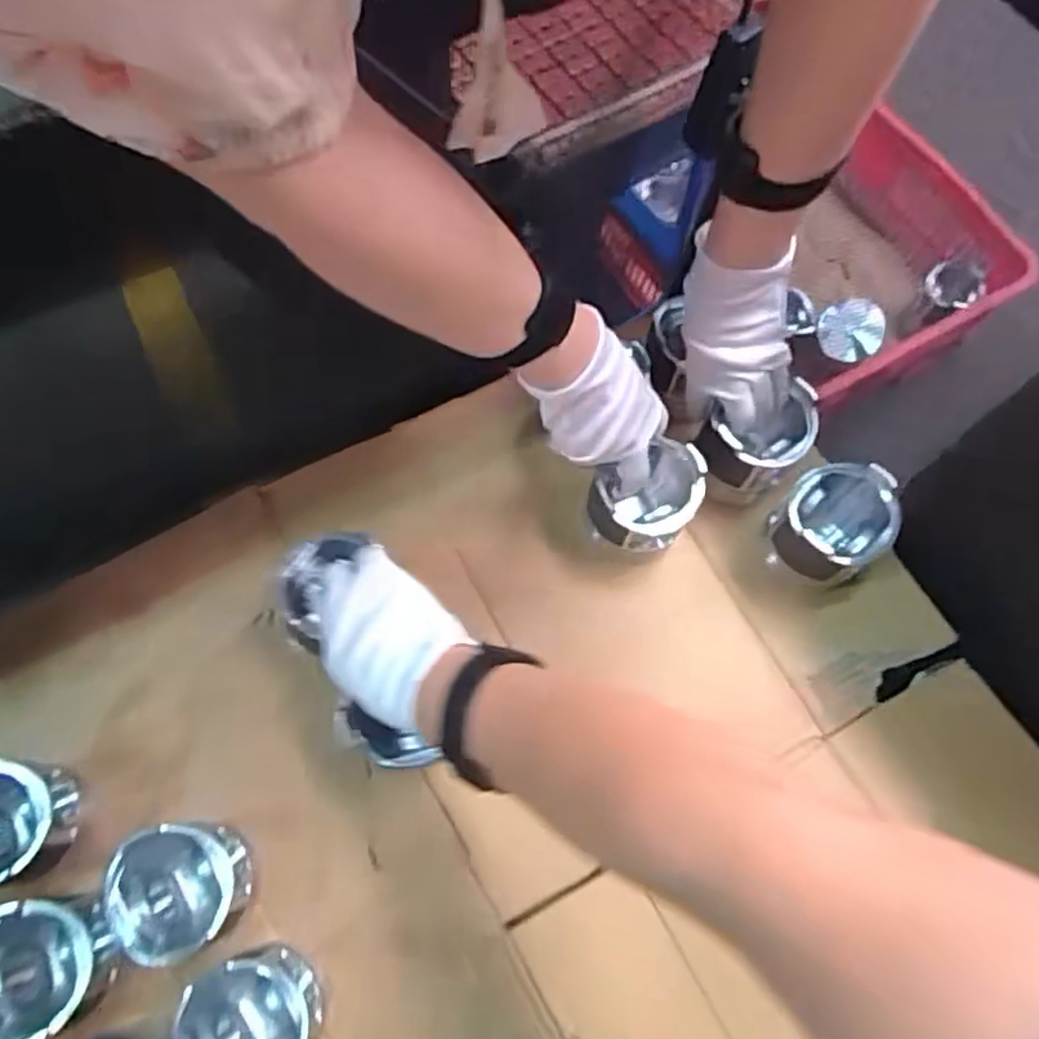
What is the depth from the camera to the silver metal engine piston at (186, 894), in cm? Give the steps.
Edge pixels: (100, 894), (251, 894)
Actual span across the line of sight: about 10.4 cm
Span in the image = 251 - 100 = 151 px
Focal length: about 720 px
Distance = focal length * actual span / span in the image = 720 * 10.4 / 151 = 49.6 cm
